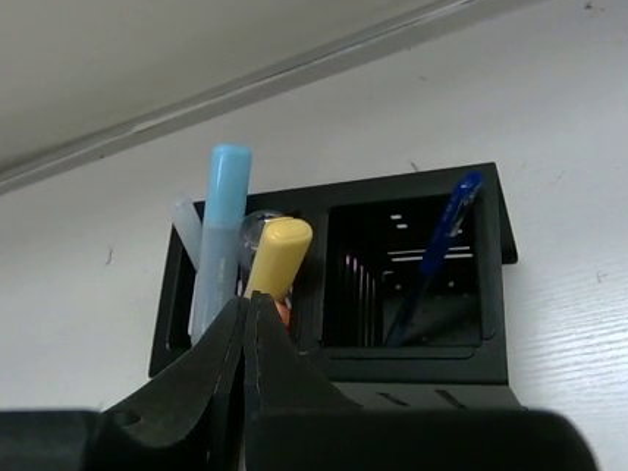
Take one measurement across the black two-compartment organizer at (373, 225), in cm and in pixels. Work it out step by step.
Actual span ~ 10.0 cm
Edges: (292, 311), (502, 284)
Span in the image = sqrt((502 - 292)**2 + (311 - 284)**2) = 212 px
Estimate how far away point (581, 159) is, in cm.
38.8
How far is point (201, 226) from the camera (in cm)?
32.7
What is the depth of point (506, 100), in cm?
43.0
